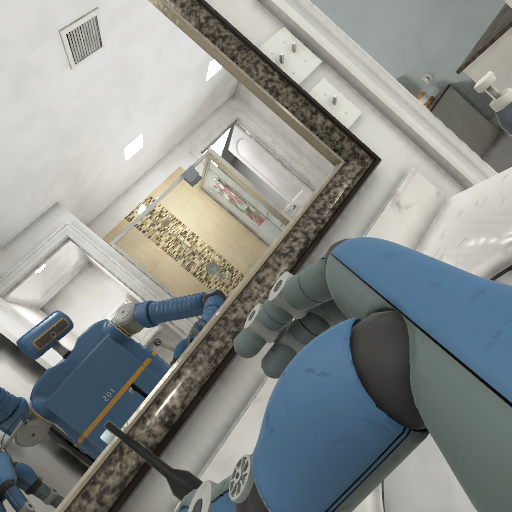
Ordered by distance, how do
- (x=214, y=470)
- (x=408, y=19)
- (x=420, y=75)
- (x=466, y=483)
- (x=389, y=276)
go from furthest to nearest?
(x=420, y=75)
(x=408, y=19)
(x=214, y=470)
(x=389, y=276)
(x=466, y=483)

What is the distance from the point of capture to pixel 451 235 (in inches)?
23.72

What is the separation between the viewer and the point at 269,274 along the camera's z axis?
575mm

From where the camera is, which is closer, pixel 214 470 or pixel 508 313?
pixel 508 313

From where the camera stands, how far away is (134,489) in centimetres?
44.6

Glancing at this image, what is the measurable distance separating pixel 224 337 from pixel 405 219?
0.437 meters

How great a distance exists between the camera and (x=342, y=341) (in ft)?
0.378

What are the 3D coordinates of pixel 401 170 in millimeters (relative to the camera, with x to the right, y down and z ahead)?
(319, -187, 746)

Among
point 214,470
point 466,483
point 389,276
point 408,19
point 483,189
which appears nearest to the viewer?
point 466,483

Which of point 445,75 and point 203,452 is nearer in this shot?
point 203,452

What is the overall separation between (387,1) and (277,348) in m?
3.796

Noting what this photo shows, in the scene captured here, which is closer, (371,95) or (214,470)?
(214,470)

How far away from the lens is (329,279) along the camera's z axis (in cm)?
17.6

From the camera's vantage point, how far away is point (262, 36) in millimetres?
731

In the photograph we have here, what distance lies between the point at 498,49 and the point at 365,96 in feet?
4.924

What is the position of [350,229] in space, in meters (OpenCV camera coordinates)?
(0.187, -0.052, 0.674)

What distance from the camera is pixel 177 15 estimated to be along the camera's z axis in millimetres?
661

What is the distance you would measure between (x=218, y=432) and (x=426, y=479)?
11.25 inches

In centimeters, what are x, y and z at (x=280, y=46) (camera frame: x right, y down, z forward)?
(5.3, -44.9, 73.0)

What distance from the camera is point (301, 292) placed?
0.229 meters

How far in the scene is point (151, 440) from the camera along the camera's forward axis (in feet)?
1.531

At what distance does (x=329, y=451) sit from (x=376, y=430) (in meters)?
0.017

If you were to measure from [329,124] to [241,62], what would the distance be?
0.212 m
